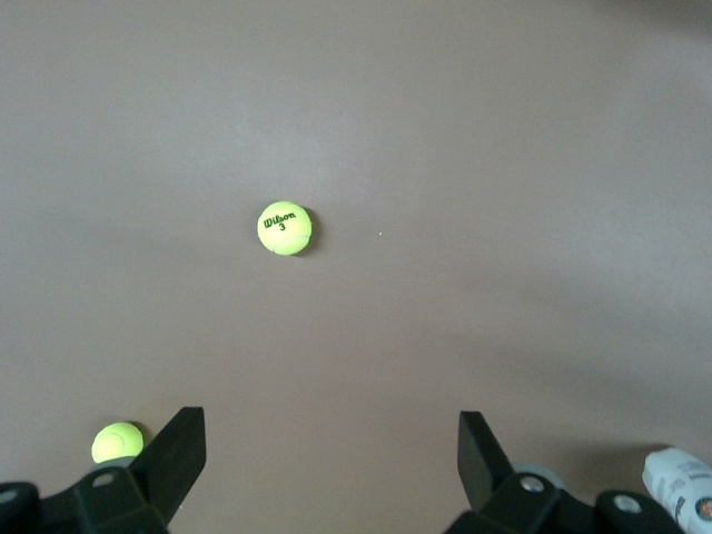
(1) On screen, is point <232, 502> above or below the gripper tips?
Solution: below
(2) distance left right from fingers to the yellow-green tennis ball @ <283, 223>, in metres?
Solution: left by 0.084
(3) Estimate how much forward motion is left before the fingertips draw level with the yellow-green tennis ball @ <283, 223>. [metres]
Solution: 0.376
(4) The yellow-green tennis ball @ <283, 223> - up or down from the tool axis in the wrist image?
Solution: up
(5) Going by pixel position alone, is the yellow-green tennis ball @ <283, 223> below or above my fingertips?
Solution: above
